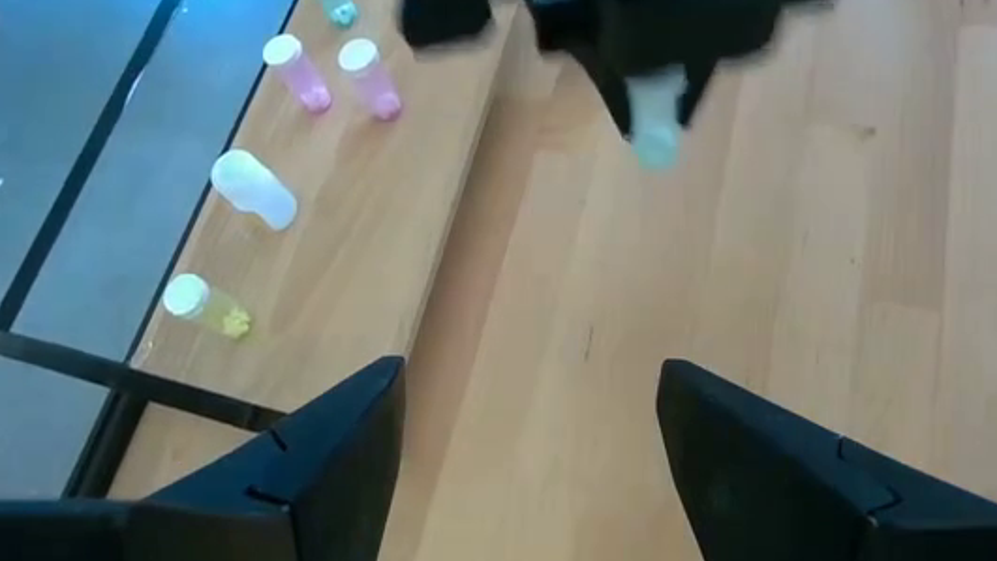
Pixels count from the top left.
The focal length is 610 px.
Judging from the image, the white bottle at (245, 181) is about 6.6 centimeters long.
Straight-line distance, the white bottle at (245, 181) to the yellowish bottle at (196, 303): 8.6 centimeters.
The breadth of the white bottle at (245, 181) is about 3.4 centimeters.
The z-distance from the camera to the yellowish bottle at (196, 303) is 36.5 centimeters.
